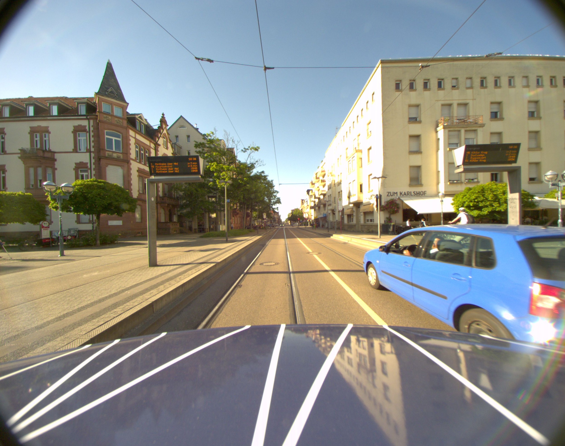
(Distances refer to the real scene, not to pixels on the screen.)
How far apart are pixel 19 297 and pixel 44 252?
14.0 metres

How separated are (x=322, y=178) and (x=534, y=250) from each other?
54788 millimetres

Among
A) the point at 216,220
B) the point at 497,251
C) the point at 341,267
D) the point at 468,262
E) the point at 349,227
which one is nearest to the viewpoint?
the point at 497,251

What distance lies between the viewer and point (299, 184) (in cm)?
1973

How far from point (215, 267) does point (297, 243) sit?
10.0 metres

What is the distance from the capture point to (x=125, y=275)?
5945mm

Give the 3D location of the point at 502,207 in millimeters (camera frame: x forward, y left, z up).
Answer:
(13640, -15079, 1193)

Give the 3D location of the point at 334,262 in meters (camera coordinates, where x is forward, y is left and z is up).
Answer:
(8.23, -2.10, -1.53)

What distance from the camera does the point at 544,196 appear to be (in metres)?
18.0

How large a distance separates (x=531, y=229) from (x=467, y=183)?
27.9ft

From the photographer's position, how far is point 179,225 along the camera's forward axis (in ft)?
103

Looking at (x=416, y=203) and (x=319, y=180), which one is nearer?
(x=416, y=203)

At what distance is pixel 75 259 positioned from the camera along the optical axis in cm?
1016

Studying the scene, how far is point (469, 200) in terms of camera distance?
48.2 feet

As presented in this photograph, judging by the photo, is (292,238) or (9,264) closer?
(9,264)

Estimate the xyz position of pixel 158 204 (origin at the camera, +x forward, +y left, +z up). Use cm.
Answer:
(2889, 1818, 301)

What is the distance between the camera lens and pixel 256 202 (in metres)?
37.0

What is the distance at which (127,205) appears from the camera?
15.9m

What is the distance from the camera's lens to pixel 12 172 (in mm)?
21752

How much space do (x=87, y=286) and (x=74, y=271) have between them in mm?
3742

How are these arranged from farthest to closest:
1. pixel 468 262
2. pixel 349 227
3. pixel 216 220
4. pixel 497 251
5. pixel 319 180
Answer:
1. pixel 319 180
2. pixel 216 220
3. pixel 349 227
4. pixel 468 262
5. pixel 497 251

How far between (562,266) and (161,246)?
17872 mm

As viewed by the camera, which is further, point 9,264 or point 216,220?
point 216,220
